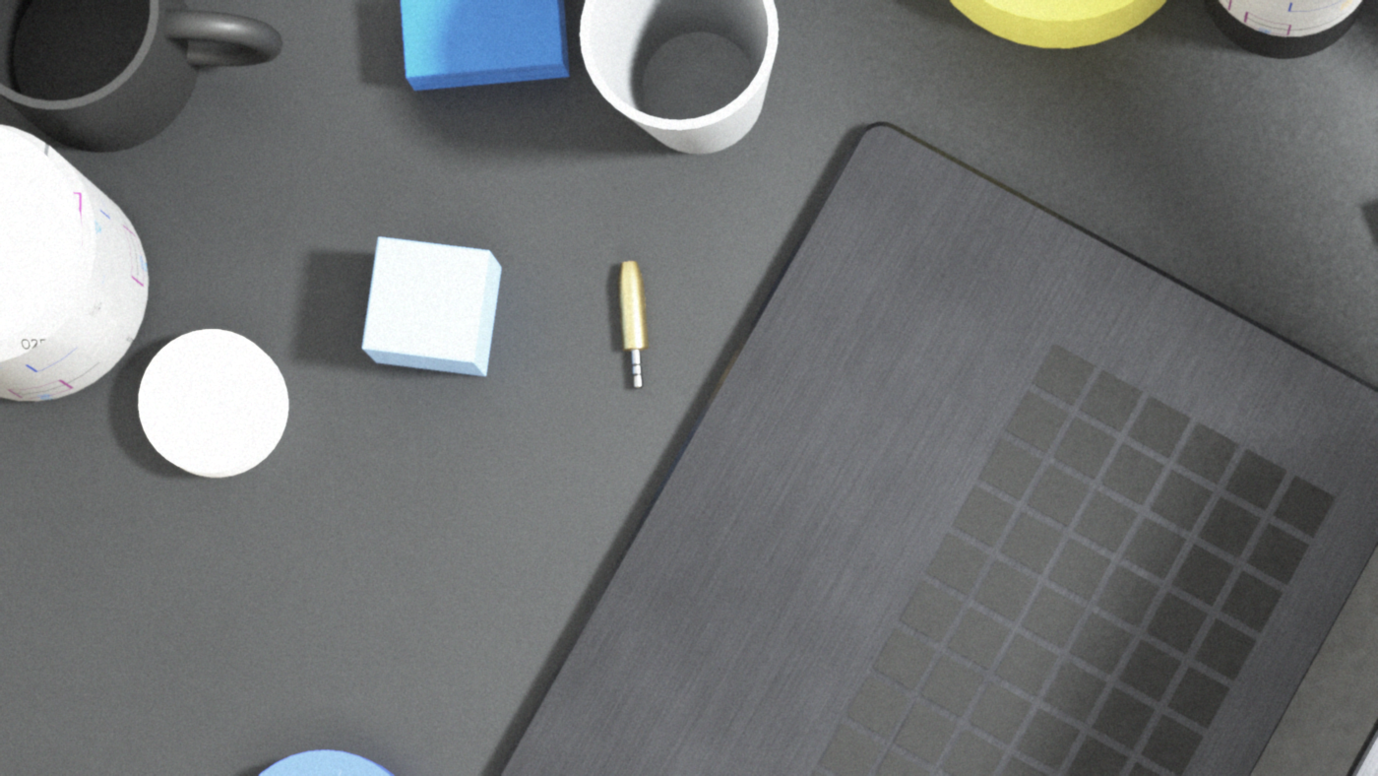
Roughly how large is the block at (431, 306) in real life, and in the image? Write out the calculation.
Actual size ≈ 4.4 cm
Edge pixels: (369, 298), (493, 314)
Size in the image = √((493 - 369)² + (314 - 298)²) = 125 px
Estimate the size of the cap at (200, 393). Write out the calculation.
Actual size ≈ 5.3 cm
Edge pixels: (157, 356), (269, 452)
Size in the image = √((269 - 157)² + (452 - 356)²) = 148 px
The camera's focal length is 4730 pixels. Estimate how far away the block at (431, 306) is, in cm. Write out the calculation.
Depth = focal length · actual size / size in the image = 4730 · 4.4 / 125 = 166.5 cm
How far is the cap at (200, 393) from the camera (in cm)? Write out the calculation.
Depth = focal length · actual size / size in the image = 4730 · 5.3 / 148 = 169.4 cm
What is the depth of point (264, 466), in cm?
168.3
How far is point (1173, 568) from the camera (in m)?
1.644
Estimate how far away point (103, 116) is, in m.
1.643
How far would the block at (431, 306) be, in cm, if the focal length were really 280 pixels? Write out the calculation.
Depth = focal length · actual size / size in the image = 280 · 4.4 / 125 = 9.9 cm
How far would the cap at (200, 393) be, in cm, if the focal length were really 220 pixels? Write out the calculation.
Depth = focal length · actual size / size in the image = 220 · 5.3 / 148 = 7.9 cm
